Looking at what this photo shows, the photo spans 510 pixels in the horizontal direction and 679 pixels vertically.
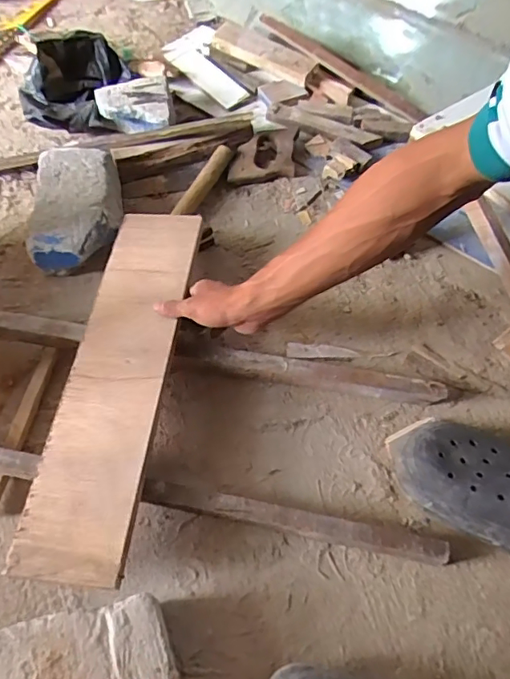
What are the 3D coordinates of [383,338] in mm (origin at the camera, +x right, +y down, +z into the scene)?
(181, -2, 738)

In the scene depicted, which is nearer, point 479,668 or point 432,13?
point 479,668

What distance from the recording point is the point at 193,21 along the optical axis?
1.188 metres

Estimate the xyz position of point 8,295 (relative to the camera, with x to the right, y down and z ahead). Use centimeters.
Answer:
(-35.6, -6.4, 75.9)

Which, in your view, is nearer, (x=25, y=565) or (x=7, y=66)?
(x=25, y=565)

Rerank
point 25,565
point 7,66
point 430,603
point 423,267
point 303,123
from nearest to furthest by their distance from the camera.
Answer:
point 25,565 → point 430,603 → point 423,267 → point 303,123 → point 7,66

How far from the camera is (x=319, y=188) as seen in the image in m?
0.882

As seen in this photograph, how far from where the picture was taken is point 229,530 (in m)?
0.598

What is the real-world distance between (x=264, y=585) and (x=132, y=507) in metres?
0.168

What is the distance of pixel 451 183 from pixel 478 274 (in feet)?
1.325

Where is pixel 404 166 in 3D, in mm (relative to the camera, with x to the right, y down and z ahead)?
(133, -154, 466)

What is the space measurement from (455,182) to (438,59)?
658 mm

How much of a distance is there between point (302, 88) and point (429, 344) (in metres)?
0.577

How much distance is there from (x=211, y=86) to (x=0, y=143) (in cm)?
39.9

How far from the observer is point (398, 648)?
0.539 meters

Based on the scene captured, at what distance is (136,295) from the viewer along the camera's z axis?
0.677 metres

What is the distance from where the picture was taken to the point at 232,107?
3.220 feet

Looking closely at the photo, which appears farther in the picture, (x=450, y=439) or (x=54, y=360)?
(x=54, y=360)

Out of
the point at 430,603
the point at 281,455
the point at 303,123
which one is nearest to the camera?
the point at 430,603

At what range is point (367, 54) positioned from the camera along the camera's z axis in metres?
1.028

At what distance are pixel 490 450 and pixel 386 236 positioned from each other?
0.902ft

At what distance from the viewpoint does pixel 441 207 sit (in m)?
0.480

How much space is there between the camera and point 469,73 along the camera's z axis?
94.7 cm
